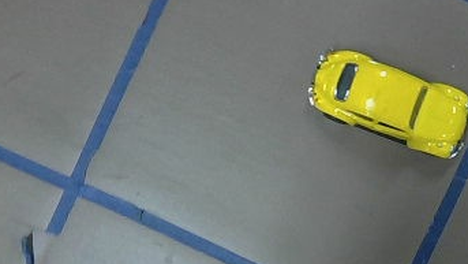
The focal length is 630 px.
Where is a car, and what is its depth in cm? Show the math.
Location: (362, 92)
Opposite edges: (315, 74), (467, 129)
Size in the image = sqrt((467 - 315)^2 + (129 - 74)^2) = 162 px
Real size ≈ 10.9 cm
Distance = focal length * real size / size in the image = 630 * 10.9 / 162 = 42.4 cm
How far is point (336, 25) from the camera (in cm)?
44.5
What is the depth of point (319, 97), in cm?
42.8
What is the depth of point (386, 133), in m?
0.43
